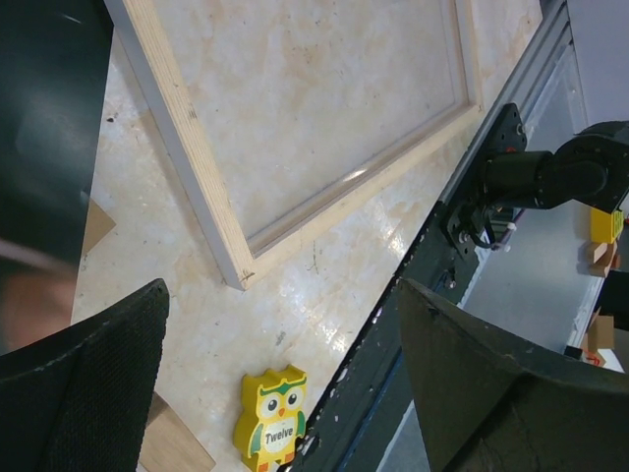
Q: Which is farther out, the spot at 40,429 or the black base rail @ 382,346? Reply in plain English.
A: The black base rail @ 382,346, I'd say.
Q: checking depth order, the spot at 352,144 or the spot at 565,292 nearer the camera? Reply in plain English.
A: I'd say the spot at 352,144.
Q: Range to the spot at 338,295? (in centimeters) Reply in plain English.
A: It's about 36.3 centimetres away.
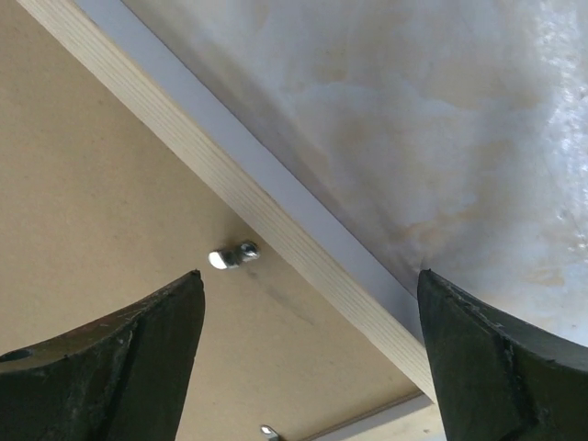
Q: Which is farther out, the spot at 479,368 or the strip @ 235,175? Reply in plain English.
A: The strip @ 235,175, I'd say.
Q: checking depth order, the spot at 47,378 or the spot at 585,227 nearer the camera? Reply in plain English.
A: I'd say the spot at 47,378.
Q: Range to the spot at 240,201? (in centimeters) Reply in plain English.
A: It's about 13.8 centimetres away.
